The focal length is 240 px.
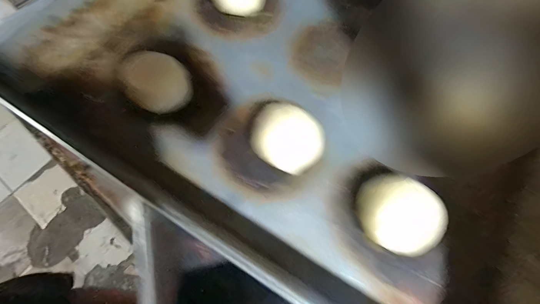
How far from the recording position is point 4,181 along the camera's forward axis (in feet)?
4.69

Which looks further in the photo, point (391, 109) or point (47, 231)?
point (47, 231)

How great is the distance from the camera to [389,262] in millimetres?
188

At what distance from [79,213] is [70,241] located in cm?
14.9

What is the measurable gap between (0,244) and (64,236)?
30.1 centimetres

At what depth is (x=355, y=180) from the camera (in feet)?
0.66

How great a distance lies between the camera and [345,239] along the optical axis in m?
0.19

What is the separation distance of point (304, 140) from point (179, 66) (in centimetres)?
13.0

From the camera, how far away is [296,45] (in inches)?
9.78

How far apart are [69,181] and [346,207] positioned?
65.53 inches

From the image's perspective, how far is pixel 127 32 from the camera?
257mm

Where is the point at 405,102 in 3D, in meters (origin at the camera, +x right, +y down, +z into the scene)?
(0.127, -0.046, 0.225)

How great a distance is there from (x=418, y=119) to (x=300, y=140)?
11.8 cm

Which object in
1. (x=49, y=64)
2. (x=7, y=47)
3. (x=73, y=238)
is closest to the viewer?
(x=7, y=47)

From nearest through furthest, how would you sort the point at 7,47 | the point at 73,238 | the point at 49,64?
the point at 7,47 < the point at 49,64 < the point at 73,238

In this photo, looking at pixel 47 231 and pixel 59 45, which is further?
pixel 47 231

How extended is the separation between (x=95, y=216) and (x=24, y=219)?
397mm

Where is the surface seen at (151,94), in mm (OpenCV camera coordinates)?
(-101, -49, 205)

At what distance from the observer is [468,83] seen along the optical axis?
0.23 m

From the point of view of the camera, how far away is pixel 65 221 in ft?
4.35

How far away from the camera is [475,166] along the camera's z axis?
20.7cm

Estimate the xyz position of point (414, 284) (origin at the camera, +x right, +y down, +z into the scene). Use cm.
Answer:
(10.7, 9.9, 18.0)

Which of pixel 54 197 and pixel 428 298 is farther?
pixel 54 197
